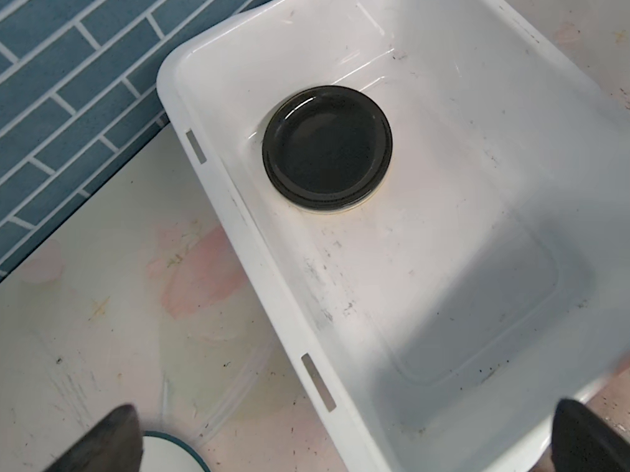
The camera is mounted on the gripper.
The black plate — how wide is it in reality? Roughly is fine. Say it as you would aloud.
one hundred fifty-one millimetres
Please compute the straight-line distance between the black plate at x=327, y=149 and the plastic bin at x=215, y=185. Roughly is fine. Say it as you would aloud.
one hundred seventy-two millimetres
